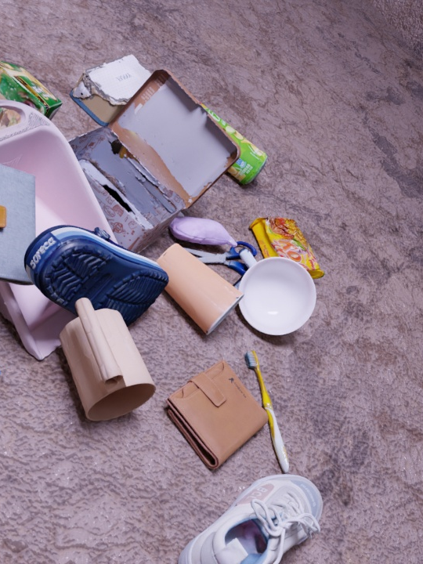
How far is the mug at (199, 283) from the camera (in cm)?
102.2
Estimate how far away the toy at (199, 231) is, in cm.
113.9
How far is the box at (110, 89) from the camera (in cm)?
124.4
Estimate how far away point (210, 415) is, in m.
0.913
